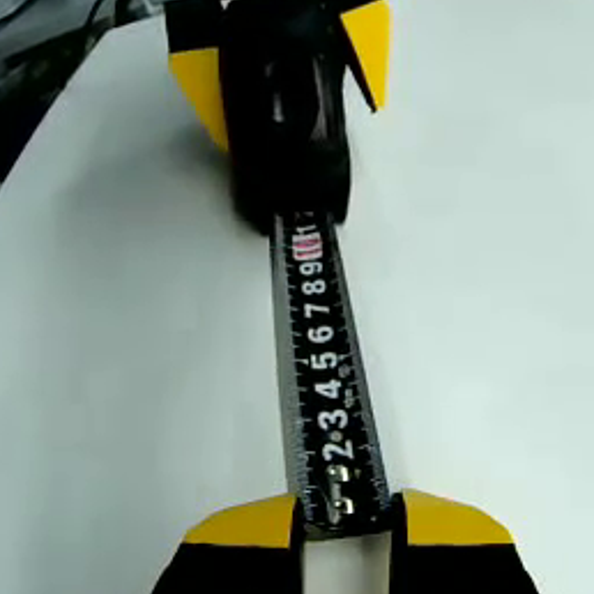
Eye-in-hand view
- the tape measure at x=334, y=463 broader than 0.5 inches
- yes
- How far back from the lens is the tape measure at x=334, y=463?
- 4.9 inches
